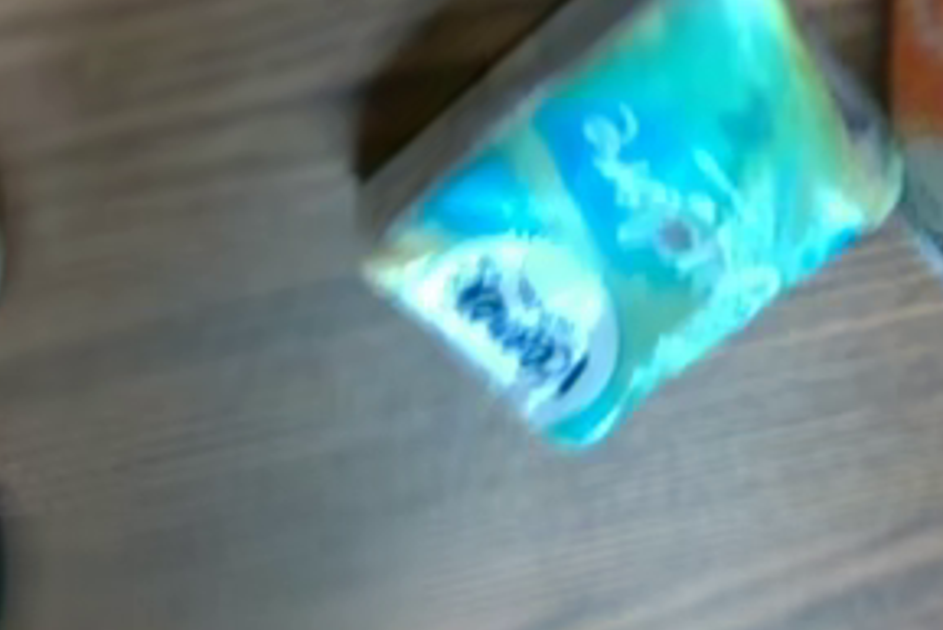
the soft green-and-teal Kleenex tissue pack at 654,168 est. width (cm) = 7
